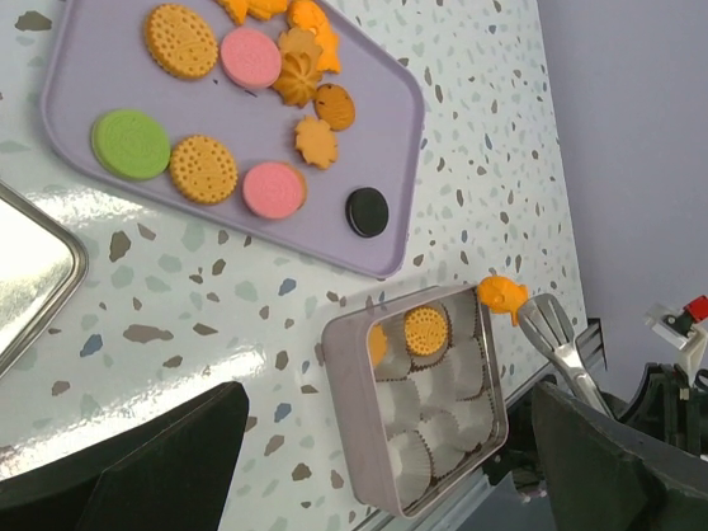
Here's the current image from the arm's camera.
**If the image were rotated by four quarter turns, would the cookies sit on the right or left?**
left

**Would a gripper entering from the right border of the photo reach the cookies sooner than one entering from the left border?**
no

